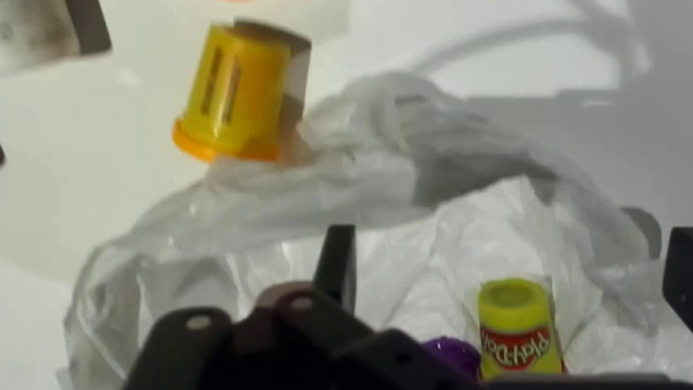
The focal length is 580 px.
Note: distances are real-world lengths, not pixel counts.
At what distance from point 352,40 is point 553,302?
17.8 centimetres

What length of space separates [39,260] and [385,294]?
211 mm

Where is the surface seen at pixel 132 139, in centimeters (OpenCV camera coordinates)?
(-11.6, -3.1, 32.8)

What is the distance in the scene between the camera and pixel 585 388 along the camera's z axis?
0.09m

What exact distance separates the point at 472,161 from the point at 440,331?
0.486 ft

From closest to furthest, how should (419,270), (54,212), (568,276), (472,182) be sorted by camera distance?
(472,182), (568,276), (419,270), (54,212)

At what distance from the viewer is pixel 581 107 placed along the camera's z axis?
0.28 metres

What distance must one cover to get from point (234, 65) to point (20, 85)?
13.7 centimetres

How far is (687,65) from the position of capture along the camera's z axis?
0.27m

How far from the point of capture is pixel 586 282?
278 millimetres

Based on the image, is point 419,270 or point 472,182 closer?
point 472,182

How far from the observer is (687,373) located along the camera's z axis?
0.29 m

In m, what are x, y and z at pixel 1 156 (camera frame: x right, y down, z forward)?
(-0.190, -0.022, 0.343)

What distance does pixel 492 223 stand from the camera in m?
0.31

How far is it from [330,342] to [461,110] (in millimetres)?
210

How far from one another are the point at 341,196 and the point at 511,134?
107mm

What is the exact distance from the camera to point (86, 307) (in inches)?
10.39

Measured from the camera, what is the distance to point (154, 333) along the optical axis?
0.361ft

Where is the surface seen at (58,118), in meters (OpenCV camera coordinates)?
(-0.154, -0.042, 0.328)

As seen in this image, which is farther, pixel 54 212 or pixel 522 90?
pixel 54 212

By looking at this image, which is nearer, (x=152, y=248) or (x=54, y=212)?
(x=152, y=248)

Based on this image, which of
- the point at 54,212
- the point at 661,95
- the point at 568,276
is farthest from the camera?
the point at 54,212

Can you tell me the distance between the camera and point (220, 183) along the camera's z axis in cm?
24.6
